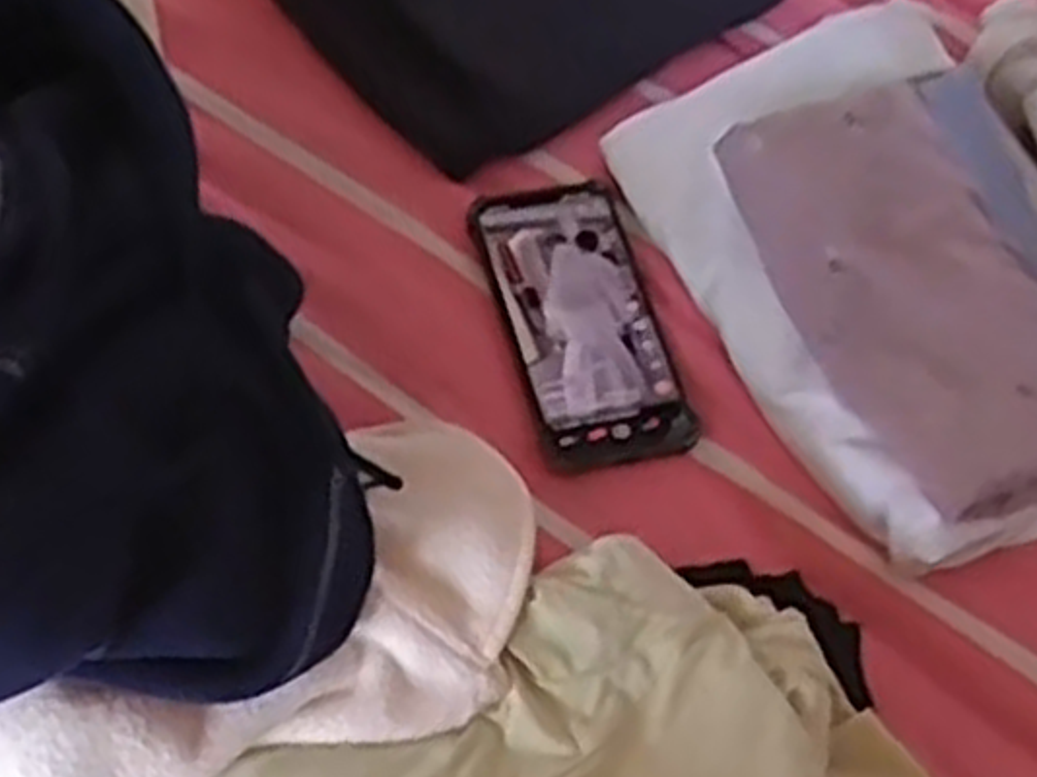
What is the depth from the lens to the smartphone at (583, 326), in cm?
70.9
